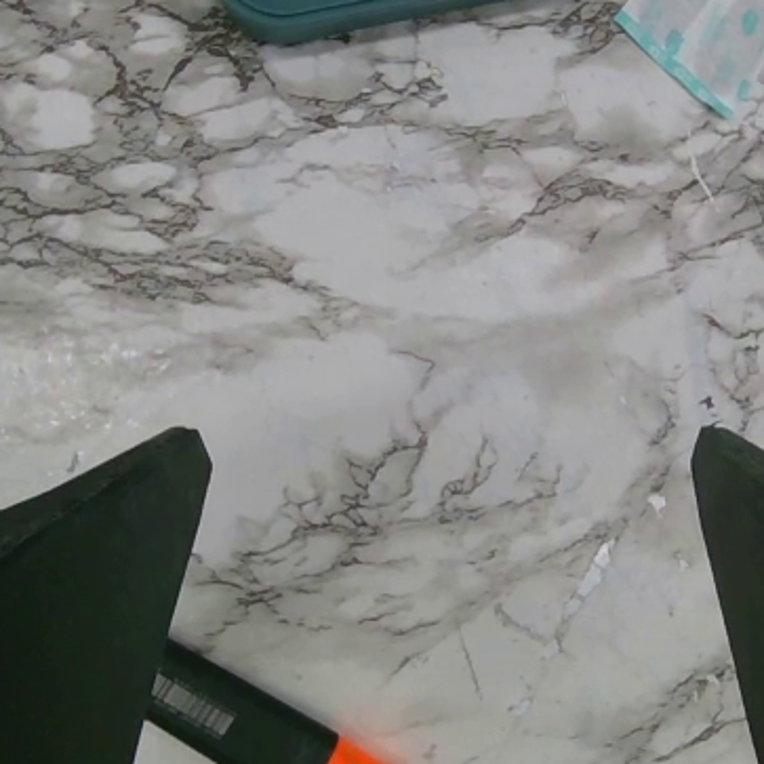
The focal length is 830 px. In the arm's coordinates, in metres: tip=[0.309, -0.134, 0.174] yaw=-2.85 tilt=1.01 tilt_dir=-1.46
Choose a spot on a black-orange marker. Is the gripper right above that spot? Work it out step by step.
Black-orange marker: pixel (276, 748)
Spot straight below the gripper: (346, 440)
Offset right in the picture ~ -0.023 m
Offset up in the picture ~ -0.102 m
Picture right, in the arm's axes = (cos(yaw), sin(yaw)) = (cos(-2.85), sin(-2.85)) = (-0.958, -0.287)
Picture up, in the arm's axes = (-sin(yaw), cos(yaw)) = (0.287, -0.958)
Move = offset right * picture right + offset up * picture up = -0.023 * (-0.958, -0.287) + (-0.102) * (0.287, -0.958) = (-0.007, 0.104) m
Goal = tip + move = (0.309, -0.134) + (-0.007, 0.104) = (0.302, -0.030) m
Distance to move = sqrt((-0.007)**2 + 0.104**2) = 0.104 m
Lined up (within 0.02 m)? 0.104 >= 0.02, so no
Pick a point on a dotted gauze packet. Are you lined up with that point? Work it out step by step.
Dotted gauze packet: pixel (720, 1)
Spot straight below the gripper: (346, 440)
Offset right in the picture ~ 0.157 m
Offset up in the picture ~ 0.189 m
Picture right, in the arm's axes = (cos(yaw), sin(yaw)) = (cos(-2.85), sin(-2.85)) = (-0.958, -0.287)
Picture up, in the arm's axes = (-sin(yaw), cos(yaw)) = (0.287, -0.958)
Move = offset right * picture right + offset up * picture up = 0.157 * (-0.958, -0.287) + 0.189 * (0.287, -0.958) = (-0.096, -0.226) m
Goal = tip + move = (0.309, -0.134) + (-0.096, -0.226) = (0.213, -0.360) m
Distance to move = sqrt((-0.096)**2 + (-0.226)**2) = 0.246 m
Lined up (within 0.02 m)? 0.246 >= 0.02, so no
